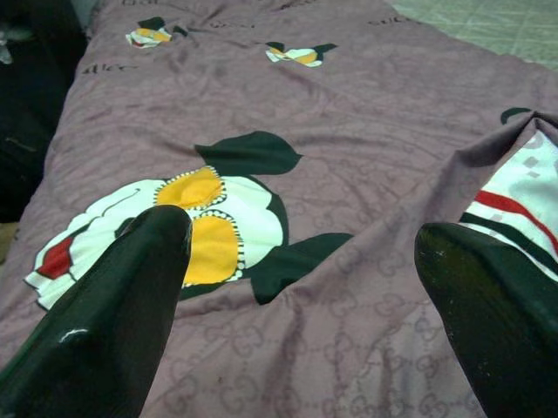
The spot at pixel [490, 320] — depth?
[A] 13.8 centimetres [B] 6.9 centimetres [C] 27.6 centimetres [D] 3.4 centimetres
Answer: B
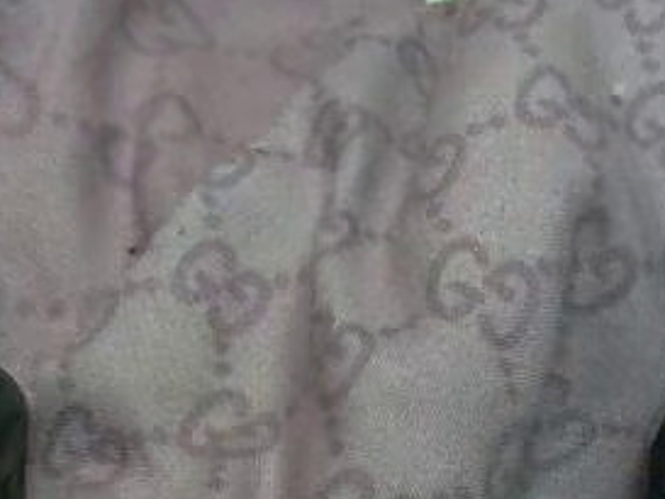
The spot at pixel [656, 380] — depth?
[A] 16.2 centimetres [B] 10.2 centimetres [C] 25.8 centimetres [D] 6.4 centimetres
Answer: B
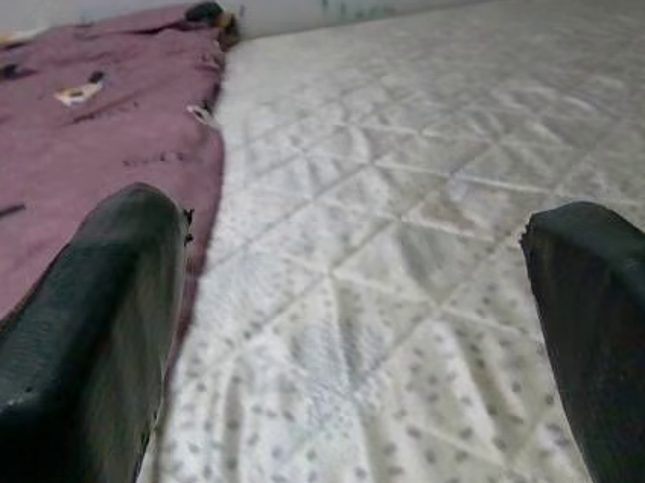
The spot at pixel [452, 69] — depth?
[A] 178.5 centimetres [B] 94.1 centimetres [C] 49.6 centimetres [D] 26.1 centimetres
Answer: B
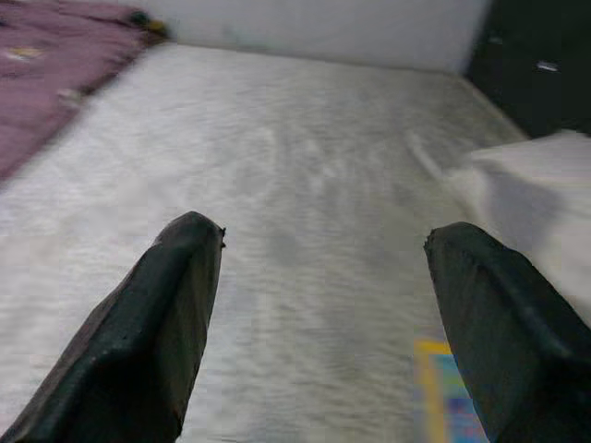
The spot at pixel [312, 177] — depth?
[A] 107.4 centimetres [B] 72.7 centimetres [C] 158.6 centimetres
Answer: B
